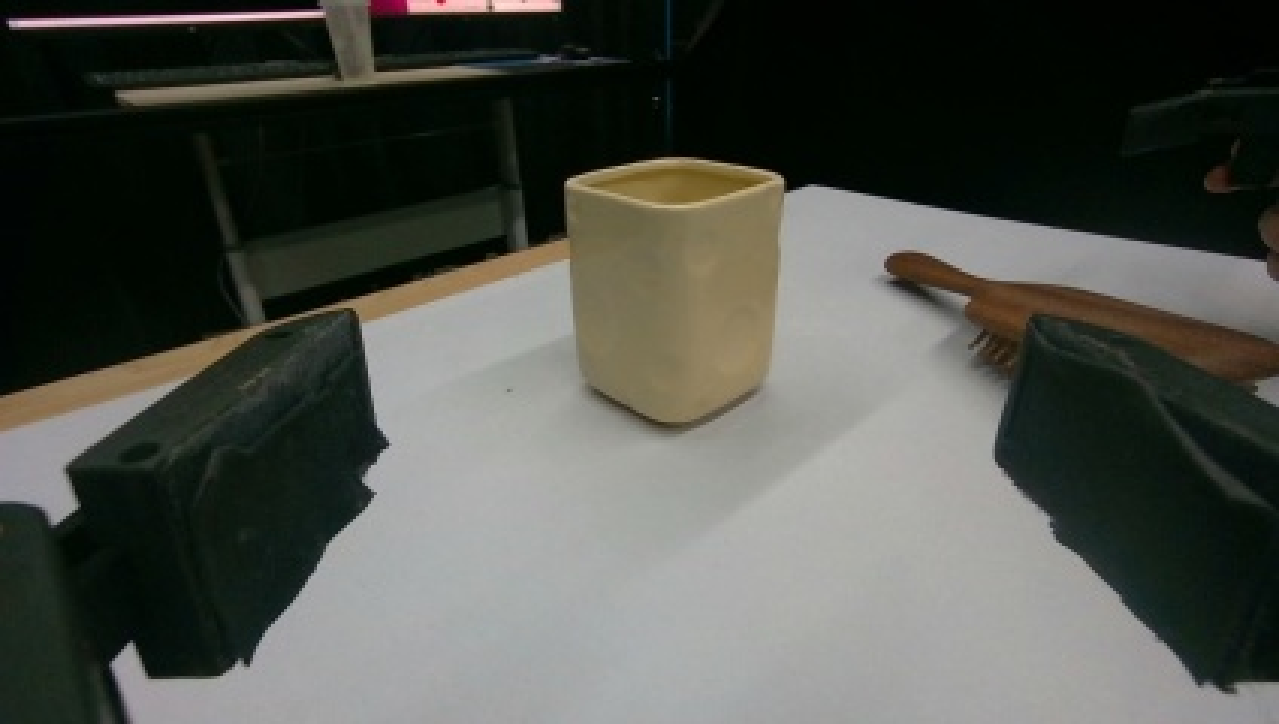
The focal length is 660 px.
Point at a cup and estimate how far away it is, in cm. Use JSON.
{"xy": [674, 218], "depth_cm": 26.2}
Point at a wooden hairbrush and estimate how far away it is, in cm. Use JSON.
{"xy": [1223, 351], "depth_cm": 30.1}
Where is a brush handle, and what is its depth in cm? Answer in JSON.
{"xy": [912, 263], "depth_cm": 44.4}
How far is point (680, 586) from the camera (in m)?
0.232
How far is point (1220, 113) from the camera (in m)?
0.336
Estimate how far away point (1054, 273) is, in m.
0.491
